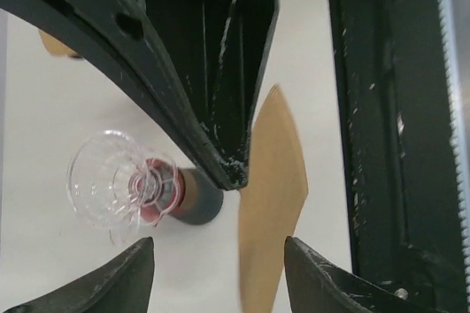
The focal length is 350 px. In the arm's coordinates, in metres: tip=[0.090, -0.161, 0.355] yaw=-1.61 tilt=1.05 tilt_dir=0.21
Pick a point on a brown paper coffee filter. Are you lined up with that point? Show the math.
Brown paper coffee filter: pixel (273, 196)
Where the gripper would land, going straight down: (323, 242)
Error right in the image ≈ 0.019 m, ignoring height (the point only appears left of the landing spot because of the viewpoint)
Error up in the image ≈ 0.022 m
Image right, in the arm's axes = (cos(yaw), sin(yaw)) = (cos(-1.61), sin(-1.61)) = (-0.039, -0.999)
Image up, in the arm's axes = (-sin(yaw), cos(yaw)) = (0.999, -0.039)
Move = error right * image right + error up * image up = 0.019 * (-0.039, -0.999) + 0.022 * (0.999, -0.039) = (0.021, -0.020) m
Target = tip + move = (0.090, -0.161) + (0.021, -0.020) = (0.111, -0.181) m
Length of the move = sqrt(0.021^2 + (-0.020)^2) = 0.029 m
Lined up (within 0.02 m)? 0.029 >= 0.02, so no
